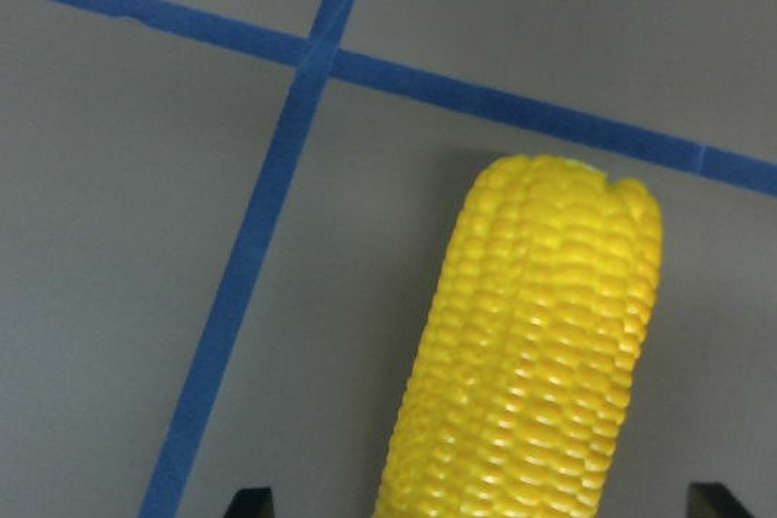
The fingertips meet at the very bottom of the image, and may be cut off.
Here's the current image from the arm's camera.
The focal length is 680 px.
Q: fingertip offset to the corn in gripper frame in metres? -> Right: 0.007m / up: 0.027m / back: 0.015m.
